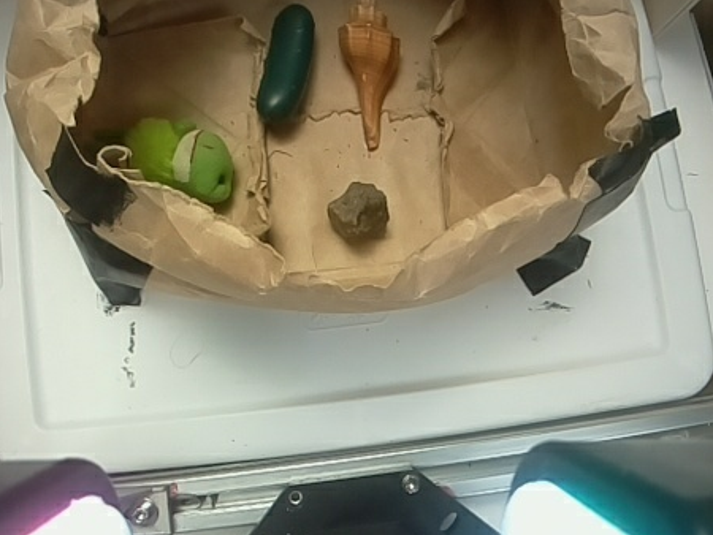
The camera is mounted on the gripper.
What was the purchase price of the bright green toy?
The price of the bright green toy cannot be determined from the photo.
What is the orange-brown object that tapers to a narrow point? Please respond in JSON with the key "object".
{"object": "seashell"}
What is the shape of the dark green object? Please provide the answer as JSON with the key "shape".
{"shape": "elongated with rounded ends"}
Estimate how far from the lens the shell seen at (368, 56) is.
Estimated at 29.8 cm.
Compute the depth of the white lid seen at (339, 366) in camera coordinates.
Roughly 28.9 cm.
